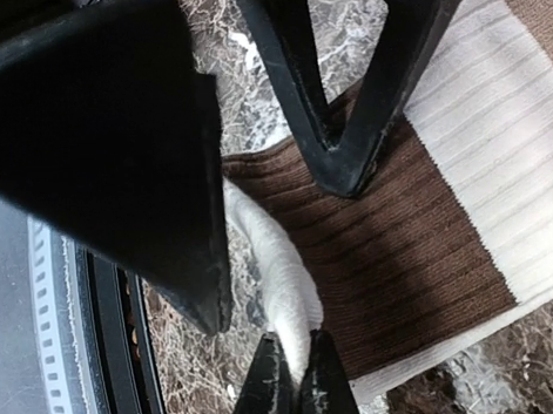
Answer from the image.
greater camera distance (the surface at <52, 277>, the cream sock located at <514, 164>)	The surface at <52, 277>
